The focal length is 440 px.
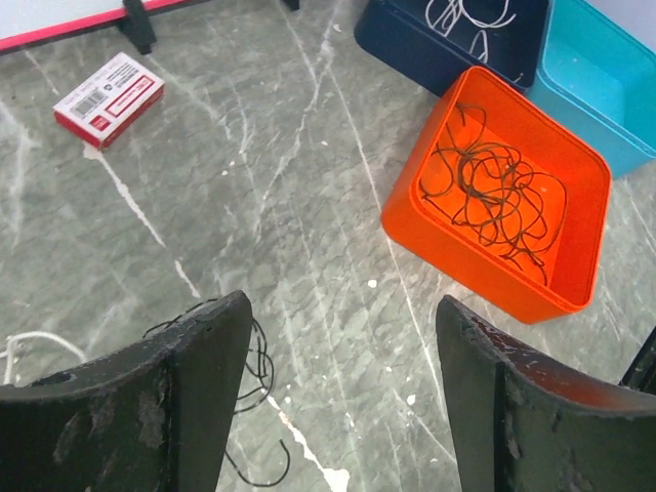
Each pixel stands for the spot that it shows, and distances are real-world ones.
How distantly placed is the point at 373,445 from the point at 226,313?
235mm

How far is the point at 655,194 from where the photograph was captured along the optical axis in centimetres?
53.5

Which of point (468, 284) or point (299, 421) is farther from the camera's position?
point (468, 284)

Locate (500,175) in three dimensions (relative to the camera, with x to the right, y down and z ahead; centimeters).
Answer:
(17.8, -7.2, 44.4)

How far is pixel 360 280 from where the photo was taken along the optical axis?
35.6 cm

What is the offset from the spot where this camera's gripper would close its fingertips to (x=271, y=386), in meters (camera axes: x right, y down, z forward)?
(-0.044, 0.078, 0.156)

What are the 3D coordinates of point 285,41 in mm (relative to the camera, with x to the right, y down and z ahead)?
(-39, -191, 417)

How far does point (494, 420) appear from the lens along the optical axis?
84 millimetres

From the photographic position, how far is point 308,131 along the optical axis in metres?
0.390

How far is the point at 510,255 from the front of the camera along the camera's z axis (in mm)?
404

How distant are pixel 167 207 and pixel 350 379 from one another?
0.182 metres

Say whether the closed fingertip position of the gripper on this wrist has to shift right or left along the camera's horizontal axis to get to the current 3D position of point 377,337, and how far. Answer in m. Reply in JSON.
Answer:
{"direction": "right", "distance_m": 0.034}

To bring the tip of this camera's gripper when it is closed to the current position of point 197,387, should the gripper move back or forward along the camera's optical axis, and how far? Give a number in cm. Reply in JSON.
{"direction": "back", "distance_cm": 4.7}

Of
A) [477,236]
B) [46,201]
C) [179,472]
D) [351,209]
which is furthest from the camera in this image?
[477,236]

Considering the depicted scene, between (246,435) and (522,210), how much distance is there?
33.1 cm

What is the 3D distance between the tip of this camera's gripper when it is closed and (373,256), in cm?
22.2

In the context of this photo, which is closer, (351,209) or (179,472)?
(179,472)

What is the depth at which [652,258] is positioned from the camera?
19.23 inches

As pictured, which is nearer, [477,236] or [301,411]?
[301,411]

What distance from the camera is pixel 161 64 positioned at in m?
0.366

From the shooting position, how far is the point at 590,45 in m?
0.565

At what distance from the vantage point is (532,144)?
17.75 inches

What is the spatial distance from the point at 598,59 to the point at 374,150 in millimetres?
403

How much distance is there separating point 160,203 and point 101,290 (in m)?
0.072

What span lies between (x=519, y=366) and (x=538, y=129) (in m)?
0.416

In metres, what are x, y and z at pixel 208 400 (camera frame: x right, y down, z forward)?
(-0.029, 0.038, 0.109)

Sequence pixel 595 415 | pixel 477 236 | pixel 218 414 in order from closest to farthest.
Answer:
pixel 595 415 → pixel 218 414 → pixel 477 236
